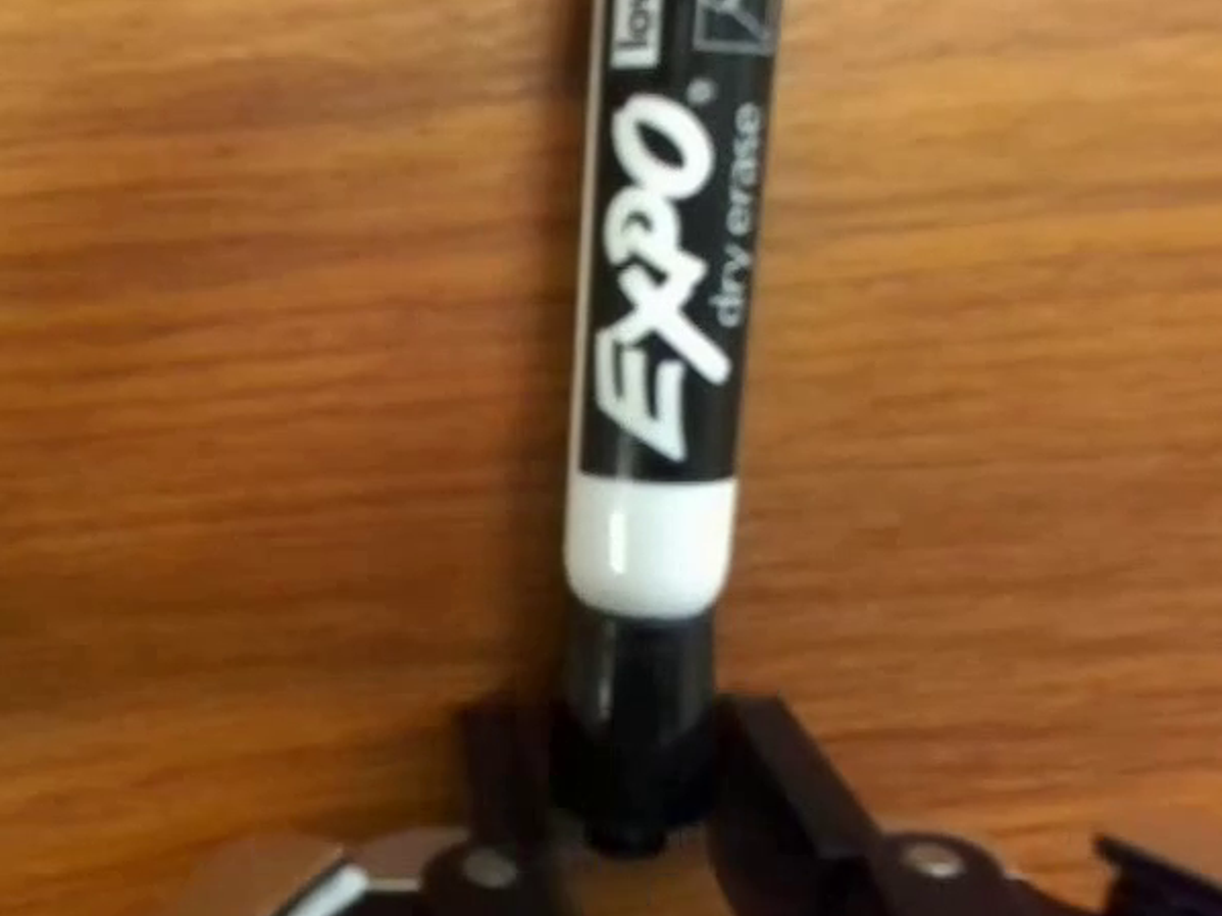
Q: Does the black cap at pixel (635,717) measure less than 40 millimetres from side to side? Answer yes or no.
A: Yes
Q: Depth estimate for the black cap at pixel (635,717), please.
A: 165 millimetres
